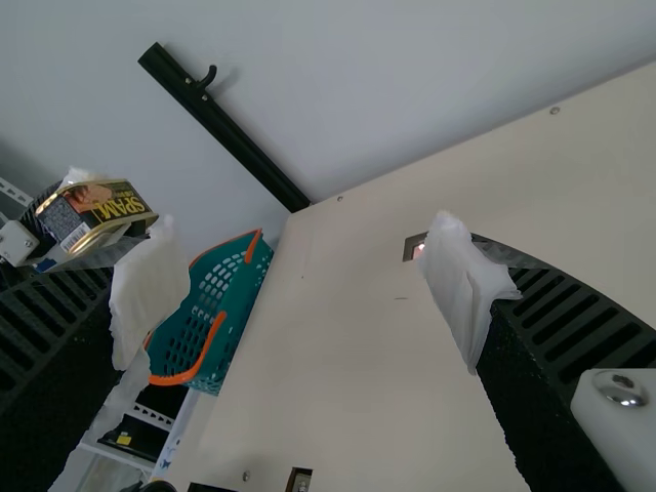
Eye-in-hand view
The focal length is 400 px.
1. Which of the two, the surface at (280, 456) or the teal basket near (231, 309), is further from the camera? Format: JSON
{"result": "teal basket near (231, 309)"}
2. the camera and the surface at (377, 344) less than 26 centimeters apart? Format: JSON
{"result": false}
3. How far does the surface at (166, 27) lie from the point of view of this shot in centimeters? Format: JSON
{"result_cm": 75.5}
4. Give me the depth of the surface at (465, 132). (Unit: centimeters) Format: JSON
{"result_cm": 76.7}
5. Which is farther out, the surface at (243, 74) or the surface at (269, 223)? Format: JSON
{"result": "surface at (269, 223)"}
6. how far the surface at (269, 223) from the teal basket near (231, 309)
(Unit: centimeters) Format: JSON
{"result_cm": 36.4}
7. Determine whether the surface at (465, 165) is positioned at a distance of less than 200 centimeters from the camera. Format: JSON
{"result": true}
